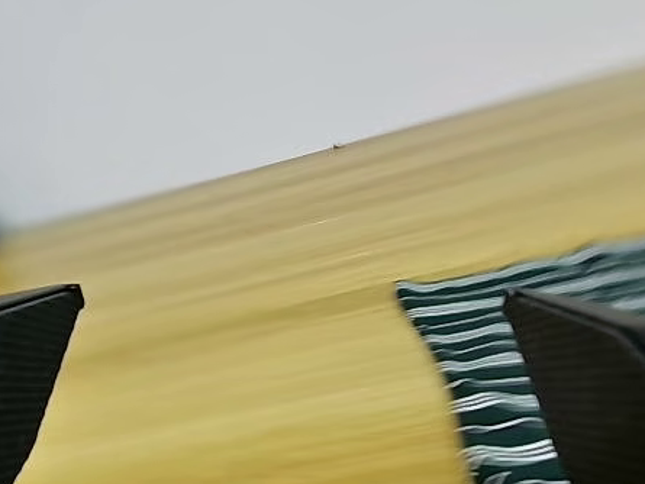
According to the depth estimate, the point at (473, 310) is 0.359 m from the camera.
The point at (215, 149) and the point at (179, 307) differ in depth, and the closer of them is the point at (179, 307).
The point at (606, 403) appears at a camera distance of 0.066 m.
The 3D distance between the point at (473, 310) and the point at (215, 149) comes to 0.540 m.
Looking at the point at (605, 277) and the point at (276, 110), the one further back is the point at (276, 110).
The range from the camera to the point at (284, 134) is 0.753 m.
